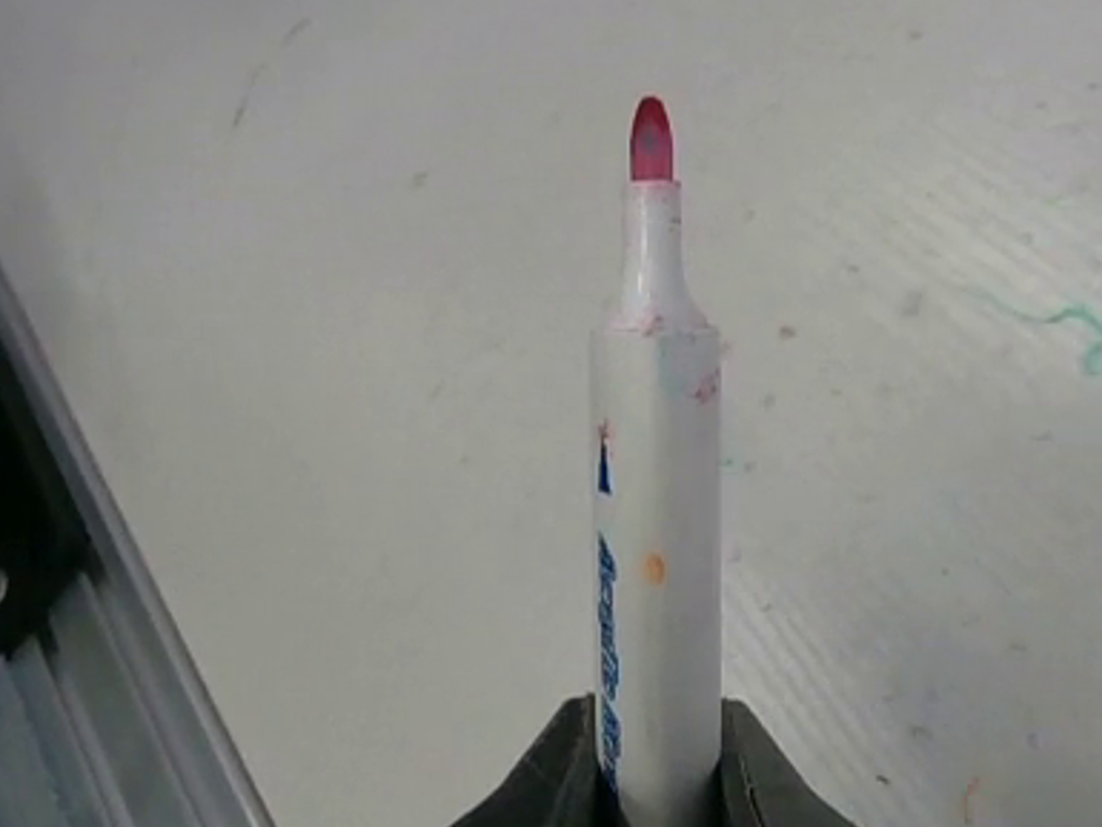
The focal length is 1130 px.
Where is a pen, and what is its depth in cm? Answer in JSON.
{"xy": [656, 350], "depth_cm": 9.9}
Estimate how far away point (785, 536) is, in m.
0.243
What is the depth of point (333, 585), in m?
0.307
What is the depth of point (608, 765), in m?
0.112
